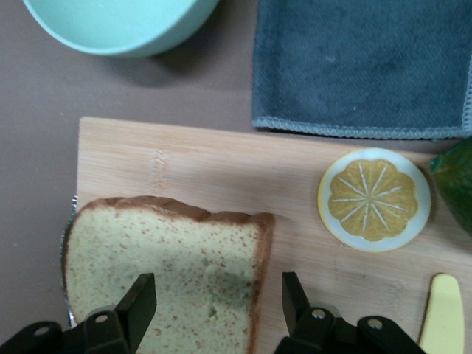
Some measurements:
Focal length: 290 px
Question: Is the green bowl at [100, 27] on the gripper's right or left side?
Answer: left

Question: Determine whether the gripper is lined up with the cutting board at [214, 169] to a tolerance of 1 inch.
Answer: No

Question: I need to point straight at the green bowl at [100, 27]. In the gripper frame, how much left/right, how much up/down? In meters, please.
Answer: 0.078 to the left, then 0.154 up

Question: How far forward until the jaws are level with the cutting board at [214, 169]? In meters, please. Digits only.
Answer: 0.029

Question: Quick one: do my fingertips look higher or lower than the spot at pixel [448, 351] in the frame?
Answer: Higher

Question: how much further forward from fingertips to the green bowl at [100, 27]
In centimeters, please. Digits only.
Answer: 3.9

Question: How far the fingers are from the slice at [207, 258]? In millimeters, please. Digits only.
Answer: 16

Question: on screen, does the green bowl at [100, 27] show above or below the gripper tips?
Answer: Above

